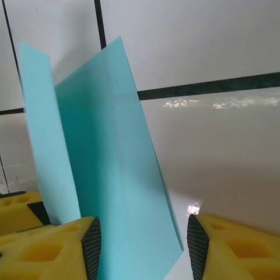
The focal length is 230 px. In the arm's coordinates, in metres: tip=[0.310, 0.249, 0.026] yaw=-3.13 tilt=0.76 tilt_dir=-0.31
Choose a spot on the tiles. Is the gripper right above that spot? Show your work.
Tiles: at (209, 149)
Spot straight below the gripper: (167, 211)
Offset right in the image ≈ 0.019 m
Offset up in the image ≈ 0.033 m
Image right, in the arm's axes = (cos(yaw), sin(yaw)) = (cos(-3.13), sin(-3.13)) = (-1.000, -0.012)
Image up, in the arm's axes = (-sin(yaw), cos(yaw)) = (0.012, -1.000)
Move = offset right × image right + offset up × image up = 0.019 × (-1.000, -0.012) + 0.033 × (0.012, -1.000) = (-0.019, -0.033) m
Target = tip + move = (0.310, 0.249) + (-0.019, -0.033) = (0.291, 0.216) m
Distance to move = √((-0.019)² + (-0.033)²) = 0.038 m
Lined up (within 0.02 m)? 0.038 ≥ 0.02, so no
